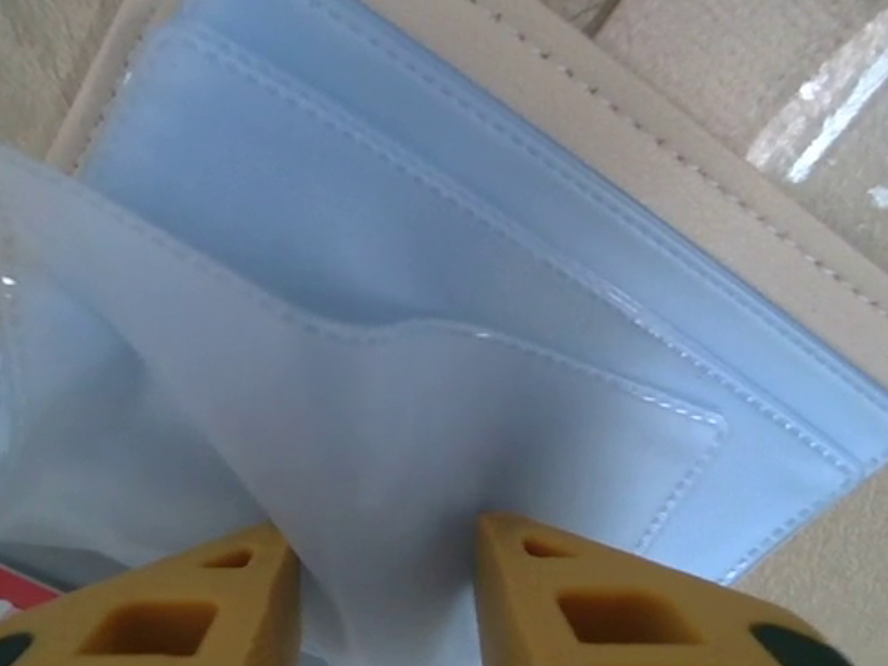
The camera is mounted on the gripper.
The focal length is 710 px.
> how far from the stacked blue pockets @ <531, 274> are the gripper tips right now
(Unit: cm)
4.2 cm
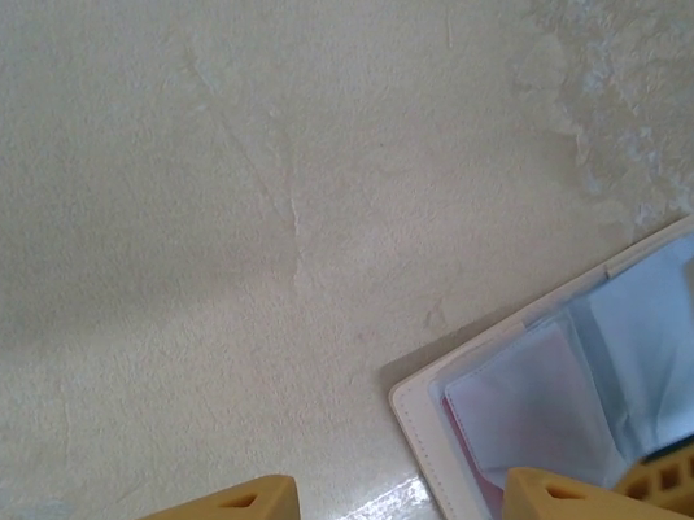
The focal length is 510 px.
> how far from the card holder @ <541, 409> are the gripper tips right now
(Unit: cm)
12.0 cm
